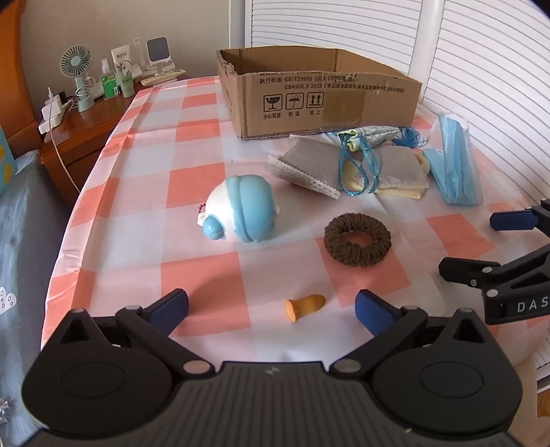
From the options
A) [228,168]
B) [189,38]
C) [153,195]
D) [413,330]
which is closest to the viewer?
[413,330]

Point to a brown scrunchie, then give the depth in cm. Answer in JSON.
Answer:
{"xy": [358, 239], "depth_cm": 17.6}

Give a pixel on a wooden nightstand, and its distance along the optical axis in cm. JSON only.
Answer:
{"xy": [89, 127], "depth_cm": 45.6}

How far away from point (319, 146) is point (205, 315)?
176 mm

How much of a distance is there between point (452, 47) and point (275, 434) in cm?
61.8

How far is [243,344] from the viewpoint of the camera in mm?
133

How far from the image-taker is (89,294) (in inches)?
5.67

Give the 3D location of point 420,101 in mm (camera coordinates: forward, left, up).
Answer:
(456, -337, 293)

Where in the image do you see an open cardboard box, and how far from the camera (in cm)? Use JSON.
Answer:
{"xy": [320, 100], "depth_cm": 25.7}

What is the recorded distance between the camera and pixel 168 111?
340 millimetres

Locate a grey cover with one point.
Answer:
[21, 241]

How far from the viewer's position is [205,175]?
0.769 feet

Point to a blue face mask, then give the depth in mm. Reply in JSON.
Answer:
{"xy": [455, 162], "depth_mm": 199}

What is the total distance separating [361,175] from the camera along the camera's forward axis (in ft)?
0.694

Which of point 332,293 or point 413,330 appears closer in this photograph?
point 413,330

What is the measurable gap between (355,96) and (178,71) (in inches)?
24.74

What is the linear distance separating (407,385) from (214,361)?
10.6 cm

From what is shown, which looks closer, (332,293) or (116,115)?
(332,293)

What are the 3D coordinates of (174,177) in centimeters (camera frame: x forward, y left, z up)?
(23.2, 9.5, 5.2)

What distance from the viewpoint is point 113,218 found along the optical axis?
19.4cm

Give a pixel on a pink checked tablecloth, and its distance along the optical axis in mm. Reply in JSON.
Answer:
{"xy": [193, 275], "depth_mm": 163}

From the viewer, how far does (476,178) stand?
213mm

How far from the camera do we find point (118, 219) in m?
0.194
